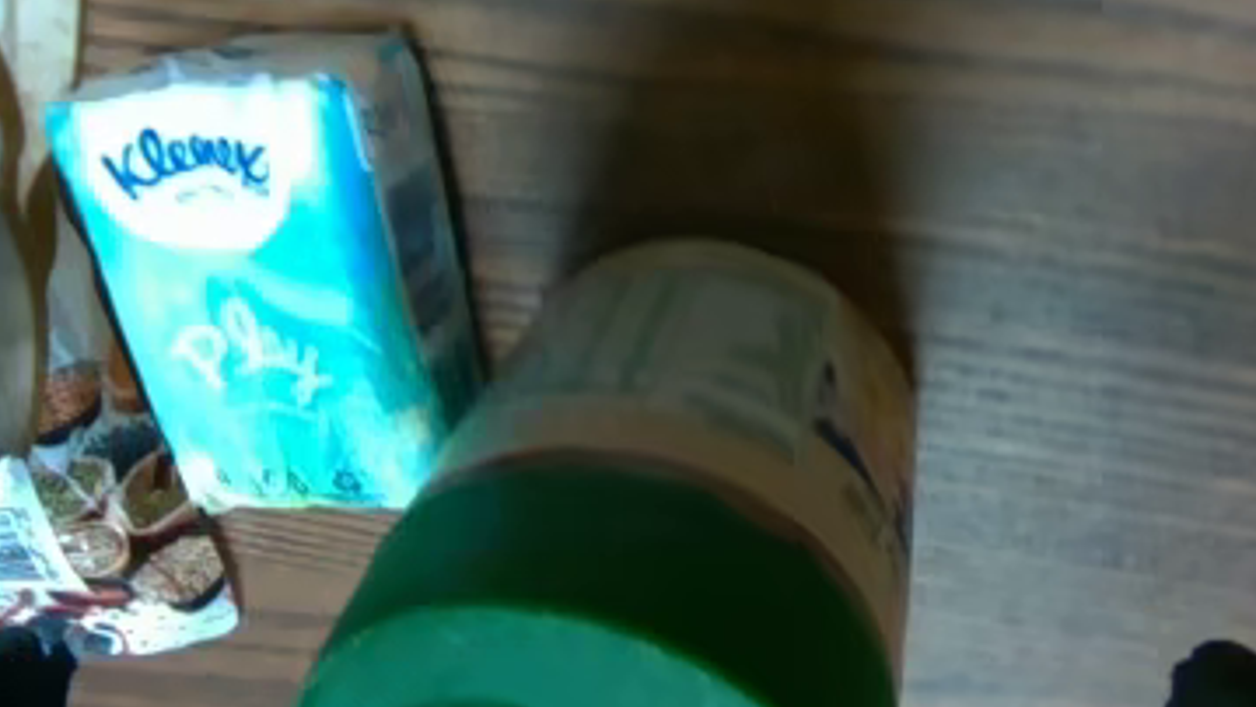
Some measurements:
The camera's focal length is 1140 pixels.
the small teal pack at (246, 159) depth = 0.162 m.
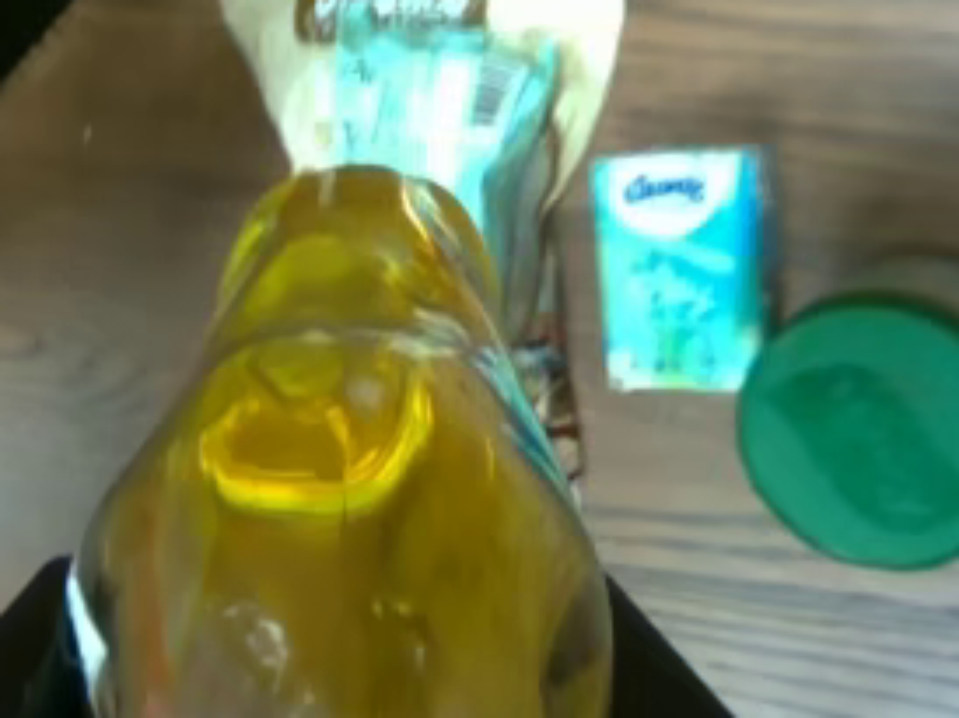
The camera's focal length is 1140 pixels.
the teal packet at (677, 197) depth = 0.349 m.
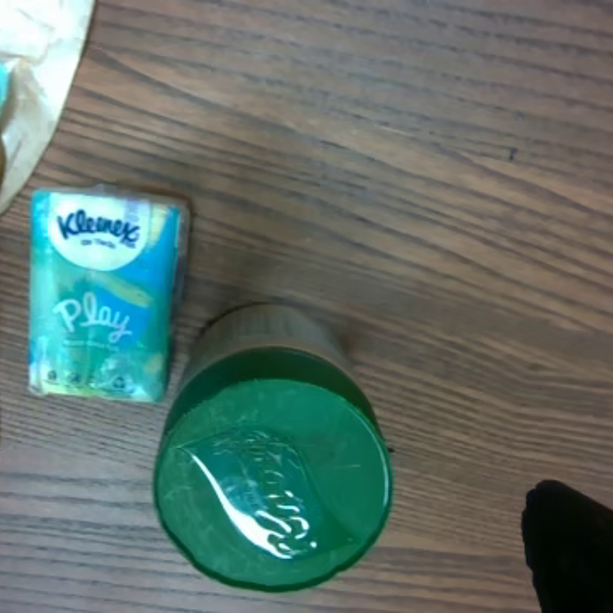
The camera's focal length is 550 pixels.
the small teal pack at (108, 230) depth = 0.192 m.
